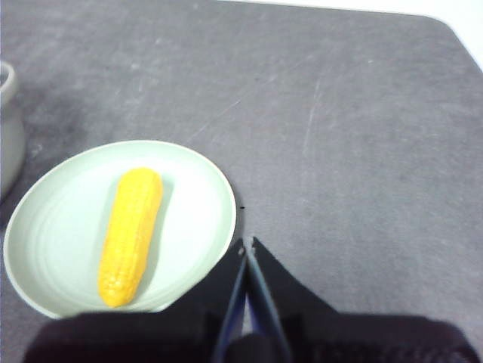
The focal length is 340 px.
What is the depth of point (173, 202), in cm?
35.3
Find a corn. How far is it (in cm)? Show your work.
Position in the image: (139, 187)
Edges: (112, 306), (145, 168)
Size in pixels = sqrt((145 - 112)^2 + (306 - 168)^2) = 142 px
True size: about 12.8 cm
Distance from the camera = focal length * true size / size in pixels = 340 * 12.8 / 142 = 30.6 cm
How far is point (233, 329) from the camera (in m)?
0.096
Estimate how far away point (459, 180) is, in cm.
39.9
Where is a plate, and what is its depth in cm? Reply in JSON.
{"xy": [57, 224], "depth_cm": 32.4}
